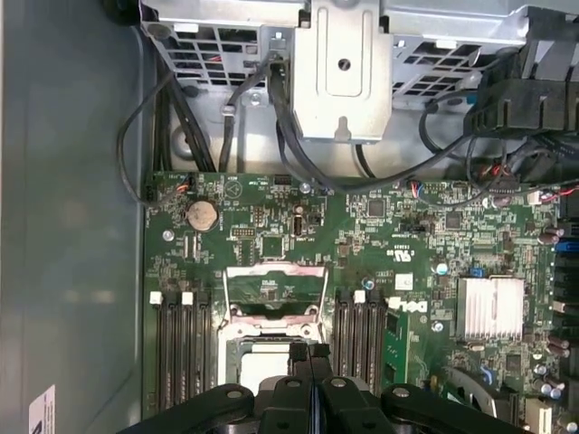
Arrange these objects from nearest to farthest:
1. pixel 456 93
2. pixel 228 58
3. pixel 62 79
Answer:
pixel 62 79, pixel 228 58, pixel 456 93

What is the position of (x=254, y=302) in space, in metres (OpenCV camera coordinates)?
(-0.023, 0.057, 0.254)

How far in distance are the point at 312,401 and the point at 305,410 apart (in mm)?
17

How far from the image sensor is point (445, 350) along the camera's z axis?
0.26 metres

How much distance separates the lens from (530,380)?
0.885 ft

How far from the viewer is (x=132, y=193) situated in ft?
0.70

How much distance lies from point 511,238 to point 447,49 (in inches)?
6.04

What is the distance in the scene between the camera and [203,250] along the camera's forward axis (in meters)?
0.25

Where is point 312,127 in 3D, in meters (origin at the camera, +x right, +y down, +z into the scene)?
(0.012, -0.045, 0.172)

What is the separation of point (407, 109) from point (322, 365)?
0.21 metres

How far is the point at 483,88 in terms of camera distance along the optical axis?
20.8 centimetres

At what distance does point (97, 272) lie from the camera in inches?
7.25

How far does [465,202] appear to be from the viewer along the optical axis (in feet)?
0.84

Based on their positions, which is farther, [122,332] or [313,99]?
[122,332]

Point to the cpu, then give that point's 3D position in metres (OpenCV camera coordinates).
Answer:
(258, 363), at (-0.020, 0.098, 0.247)

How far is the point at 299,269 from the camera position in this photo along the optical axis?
255 millimetres

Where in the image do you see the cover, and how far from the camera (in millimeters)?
(276,269), 254 millimeters

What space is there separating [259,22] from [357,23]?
4.8 centimetres

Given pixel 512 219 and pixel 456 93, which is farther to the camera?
pixel 512 219
